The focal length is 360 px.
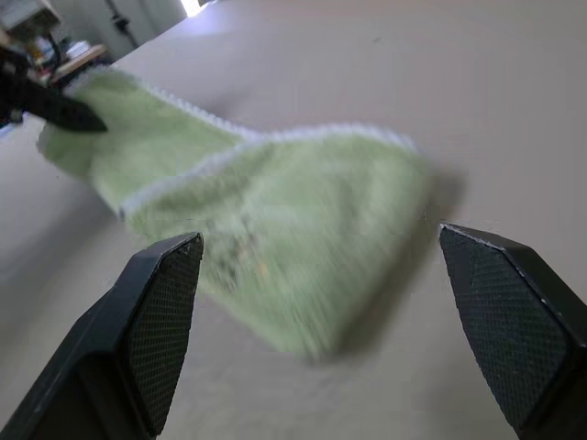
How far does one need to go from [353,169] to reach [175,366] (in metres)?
0.145

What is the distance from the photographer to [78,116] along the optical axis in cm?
29.8

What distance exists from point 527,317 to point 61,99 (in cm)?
33.5

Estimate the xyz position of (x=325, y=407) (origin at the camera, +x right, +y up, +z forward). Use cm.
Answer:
(1.4, -7.1, 13.6)

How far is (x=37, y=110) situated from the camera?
27.9 cm

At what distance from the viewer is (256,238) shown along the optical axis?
18.8 cm

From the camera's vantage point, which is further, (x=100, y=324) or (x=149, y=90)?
(x=149, y=90)

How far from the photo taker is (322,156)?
216mm

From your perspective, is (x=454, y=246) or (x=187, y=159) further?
(x=187, y=159)

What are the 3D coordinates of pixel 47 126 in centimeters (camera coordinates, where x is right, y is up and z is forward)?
(-20.4, 7.9, 30.3)

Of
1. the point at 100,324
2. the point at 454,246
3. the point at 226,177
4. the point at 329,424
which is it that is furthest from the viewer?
the point at 226,177

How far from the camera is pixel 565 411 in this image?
0.195 ft

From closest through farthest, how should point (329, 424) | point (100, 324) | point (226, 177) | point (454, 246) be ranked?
1. point (100, 324)
2. point (454, 246)
3. point (329, 424)
4. point (226, 177)

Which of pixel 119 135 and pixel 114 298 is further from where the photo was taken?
pixel 119 135

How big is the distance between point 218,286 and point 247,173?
0.087m

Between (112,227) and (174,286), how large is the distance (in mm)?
239

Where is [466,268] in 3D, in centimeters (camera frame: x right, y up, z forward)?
(4.3, -1.2, 8.8)

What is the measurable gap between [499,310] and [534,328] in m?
0.010

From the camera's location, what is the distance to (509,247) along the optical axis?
0.075m

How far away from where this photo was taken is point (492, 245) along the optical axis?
0.077m

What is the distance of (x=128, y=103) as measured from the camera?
318 mm

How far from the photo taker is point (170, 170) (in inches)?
11.29

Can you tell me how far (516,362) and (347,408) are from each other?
7.9 centimetres
